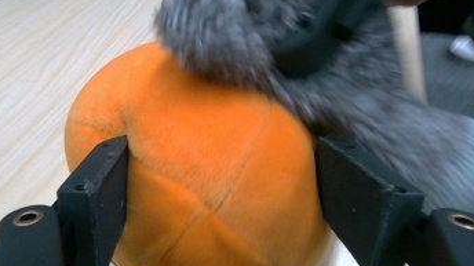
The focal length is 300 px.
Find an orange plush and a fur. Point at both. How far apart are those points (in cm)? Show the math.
Orange plush: at (223, 240), depth ≈ 9.2 cm
Fur: at (232, 11), depth ≈ 7.5 cm
Offset across the image ≈ 6.4 cm
Depth offset = 9.2 − 7.5 = 1.7 cm
Total distance = √(offset across the image² + depth offset²) = √(6.4² + 1.7²) = 6.6 cm
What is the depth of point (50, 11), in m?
0.423
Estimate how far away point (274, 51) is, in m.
0.081
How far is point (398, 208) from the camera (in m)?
0.064
